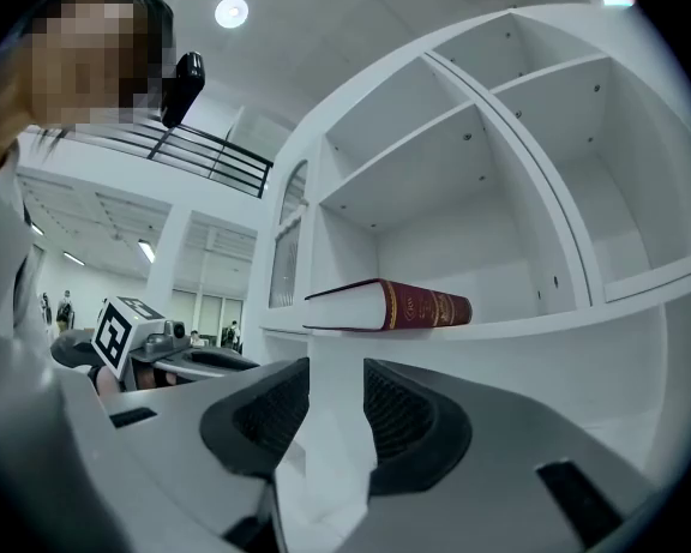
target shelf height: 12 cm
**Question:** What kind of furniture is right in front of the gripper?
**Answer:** It is a white shelving unit with open compartments.

**Question:** Please tell me the depth of point <192, 299> as seen from the camera.
**Answer:** Point <192, 299> sits about 411.2 cm away.

**Question:** So which is further, point <274, 352> or point <457, 216>?
**Answer:** Point <274, 352> is more distant.

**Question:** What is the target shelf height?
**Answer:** The target shelf height is 12 cm.

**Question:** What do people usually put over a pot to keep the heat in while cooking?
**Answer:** A lid

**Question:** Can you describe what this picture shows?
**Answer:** A gripper with black pads is held in front of a white shelf with a thick dark red book lying on it, in a bright indoor space with a railing above.

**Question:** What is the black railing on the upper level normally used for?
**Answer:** It keeps people from falling off the edge of the upper level.

**Question:** Point <271, 175> further away than point <463, 280>? Yes or no?
**Answer:** Yes

**Question:** Please report the distance between the lens and the book seen at <389, 306>.
**Answer:** Estimated at 14.7 cm.

